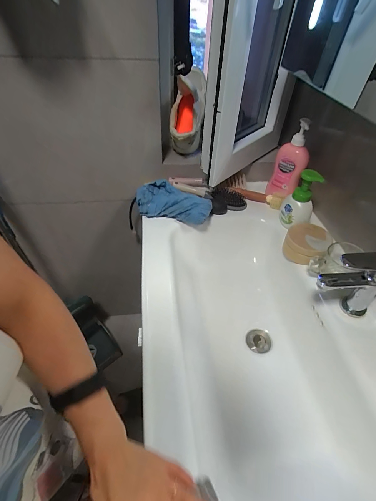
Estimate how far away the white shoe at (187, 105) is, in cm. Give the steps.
Opposite edges: (194, 67), (181, 155)
Real span across the line of sight ~ 25.7 cm
Span in pixels = sqrt((194 - 181)**2 + (155 - 67)**2) = 89 px
Focal length ~ 260 px
Depth = focal length * real span / span in pixels = 260 * 25.7 / 89 = 75.1 cm
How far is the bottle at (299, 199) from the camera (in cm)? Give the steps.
Opposite edges: (311, 169), (288, 229)
Real span across the line of sight ~ 16.5 cm
Span in pixels = sqrt((311 - 288)**2 + (229 - 169)**2) = 64 px
Depth = focal length * real span / span in pixels = 260 * 16.5 / 64 = 67.0 cm
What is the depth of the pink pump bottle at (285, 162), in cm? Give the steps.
Opposite edges: (305, 117), (279, 196)
Real span across the line of sight ~ 23.0 cm
Span in pixels = sqrt((305 - 279)**2 + (196 - 117)**2) = 83 px
Depth = focal length * real span / span in pixels = 260 * 23.0 / 83 = 72.0 cm
